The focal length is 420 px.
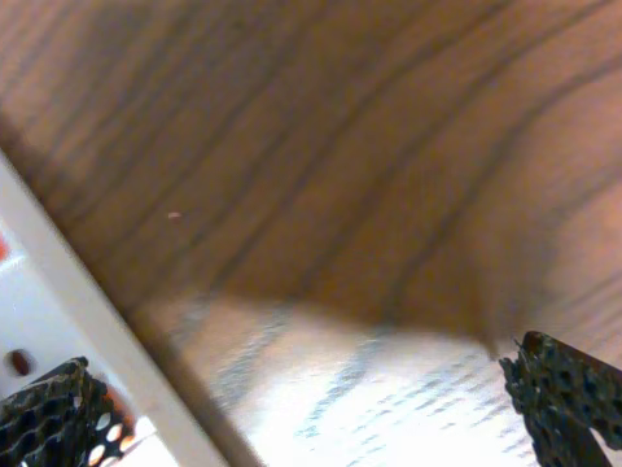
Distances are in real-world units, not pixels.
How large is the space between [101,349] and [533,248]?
0.110 metres

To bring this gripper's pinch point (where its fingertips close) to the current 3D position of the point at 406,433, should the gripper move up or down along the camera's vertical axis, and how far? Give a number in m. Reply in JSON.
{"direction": "down", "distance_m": 0.020}

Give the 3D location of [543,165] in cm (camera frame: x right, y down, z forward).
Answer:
(5.6, -1.7, 10.4)

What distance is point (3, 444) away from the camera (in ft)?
0.221

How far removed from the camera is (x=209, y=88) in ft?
0.354

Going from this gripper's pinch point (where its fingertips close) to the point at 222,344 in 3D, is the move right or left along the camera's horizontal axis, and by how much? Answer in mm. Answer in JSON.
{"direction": "left", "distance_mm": 19}

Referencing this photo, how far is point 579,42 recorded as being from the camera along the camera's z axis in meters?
0.101

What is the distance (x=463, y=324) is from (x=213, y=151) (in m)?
0.079

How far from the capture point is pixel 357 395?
0.114 m

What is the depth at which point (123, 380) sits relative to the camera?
0.333ft

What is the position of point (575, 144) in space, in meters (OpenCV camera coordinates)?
(0.063, -0.021, 0.103)

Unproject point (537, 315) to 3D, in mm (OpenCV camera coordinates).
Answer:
(57, 21, 109)

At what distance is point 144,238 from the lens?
4.47 inches

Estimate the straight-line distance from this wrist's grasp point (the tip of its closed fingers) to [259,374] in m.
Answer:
0.023

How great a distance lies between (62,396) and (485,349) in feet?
0.326

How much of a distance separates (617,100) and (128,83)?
0.121 meters

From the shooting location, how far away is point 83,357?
99mm

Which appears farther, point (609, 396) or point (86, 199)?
point (86, 199)

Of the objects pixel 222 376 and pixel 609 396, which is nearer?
pixel 609 396

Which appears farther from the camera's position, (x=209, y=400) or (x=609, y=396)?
(x=209, y=400)

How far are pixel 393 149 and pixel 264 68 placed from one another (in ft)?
0.127

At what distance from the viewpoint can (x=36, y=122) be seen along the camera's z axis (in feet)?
0.368

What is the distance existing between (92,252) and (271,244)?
5.1 centimetres

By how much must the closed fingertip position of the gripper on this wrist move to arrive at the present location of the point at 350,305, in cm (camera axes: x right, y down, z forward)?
(1.6, -1.5, 1.7)

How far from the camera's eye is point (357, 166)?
10.7 cm
